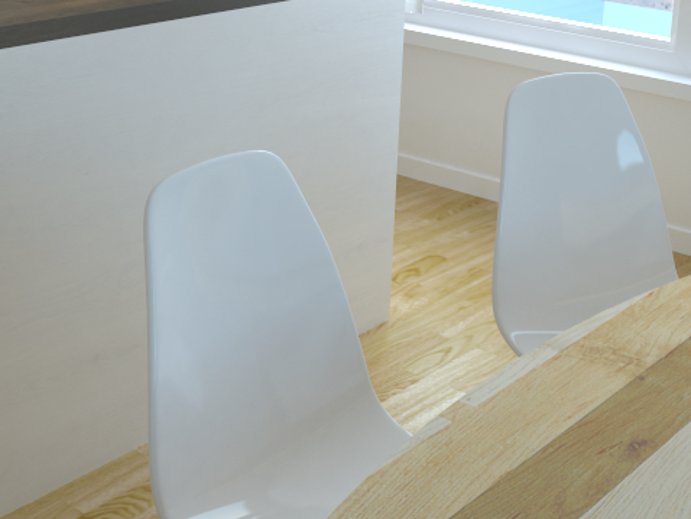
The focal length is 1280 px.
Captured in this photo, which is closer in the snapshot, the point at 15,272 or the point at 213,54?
the point at 15,272

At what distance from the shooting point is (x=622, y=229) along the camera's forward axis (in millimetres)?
2366

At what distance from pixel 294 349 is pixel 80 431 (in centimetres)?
95

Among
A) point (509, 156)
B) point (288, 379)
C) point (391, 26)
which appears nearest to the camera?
point (288, 379)

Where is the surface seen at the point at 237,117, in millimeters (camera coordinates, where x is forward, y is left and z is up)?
(2758, 233, 306)

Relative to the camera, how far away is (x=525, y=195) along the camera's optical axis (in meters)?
2.24

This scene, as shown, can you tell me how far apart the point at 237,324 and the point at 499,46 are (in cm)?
257

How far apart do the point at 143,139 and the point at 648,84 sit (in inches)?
73.3

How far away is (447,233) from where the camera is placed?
13.3 ft

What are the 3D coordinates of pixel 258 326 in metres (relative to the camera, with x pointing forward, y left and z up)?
(1.81, 0.12, -0.09)

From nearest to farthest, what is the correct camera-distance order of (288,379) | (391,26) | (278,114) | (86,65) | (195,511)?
(195,511)
(288,379)
(86,65)
(278,114)
(391,26)

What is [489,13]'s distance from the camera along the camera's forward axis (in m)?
4.27

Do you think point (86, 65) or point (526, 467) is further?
point (86, 65)

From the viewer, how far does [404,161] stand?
15.0 ft

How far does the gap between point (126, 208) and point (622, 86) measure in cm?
189

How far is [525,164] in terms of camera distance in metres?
2.24

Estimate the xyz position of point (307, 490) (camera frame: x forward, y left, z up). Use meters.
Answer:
(1.81, 0.05, -0.31)

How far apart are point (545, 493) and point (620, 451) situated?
0.13 m

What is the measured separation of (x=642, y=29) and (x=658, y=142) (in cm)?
36

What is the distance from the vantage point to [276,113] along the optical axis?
286 centimetres

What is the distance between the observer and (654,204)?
238 centimetres

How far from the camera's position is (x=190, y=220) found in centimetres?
170

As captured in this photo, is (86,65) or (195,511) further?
(86,65)
